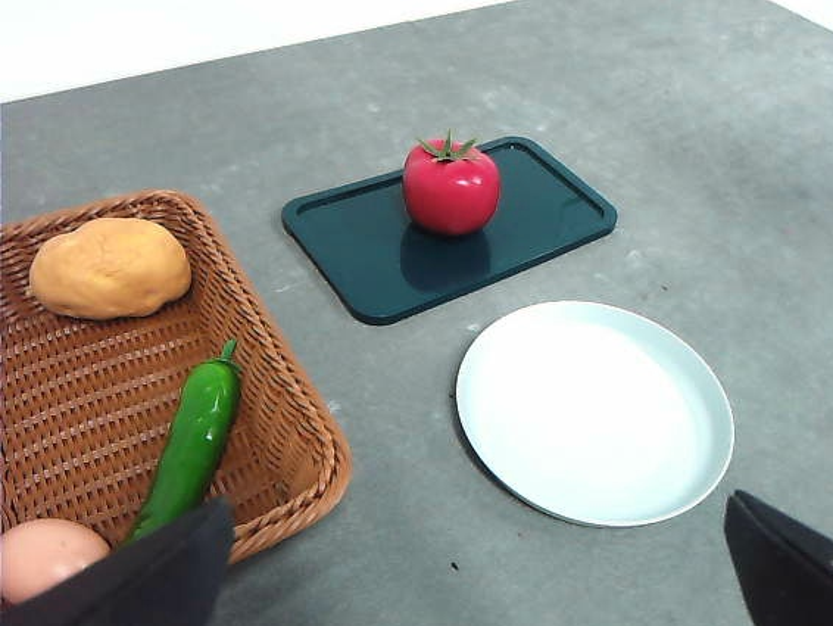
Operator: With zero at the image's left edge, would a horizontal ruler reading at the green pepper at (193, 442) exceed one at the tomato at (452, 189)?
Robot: No.
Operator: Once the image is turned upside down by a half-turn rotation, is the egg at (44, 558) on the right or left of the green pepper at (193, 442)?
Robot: Right.
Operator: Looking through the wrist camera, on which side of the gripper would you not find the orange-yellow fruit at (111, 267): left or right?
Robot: Right.
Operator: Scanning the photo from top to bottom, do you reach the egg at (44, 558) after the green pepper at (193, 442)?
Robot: Yes.
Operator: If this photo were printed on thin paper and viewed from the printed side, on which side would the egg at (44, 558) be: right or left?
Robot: Left.
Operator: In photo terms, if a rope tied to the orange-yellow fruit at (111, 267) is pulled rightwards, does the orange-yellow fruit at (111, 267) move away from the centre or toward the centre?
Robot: Toward the centre.
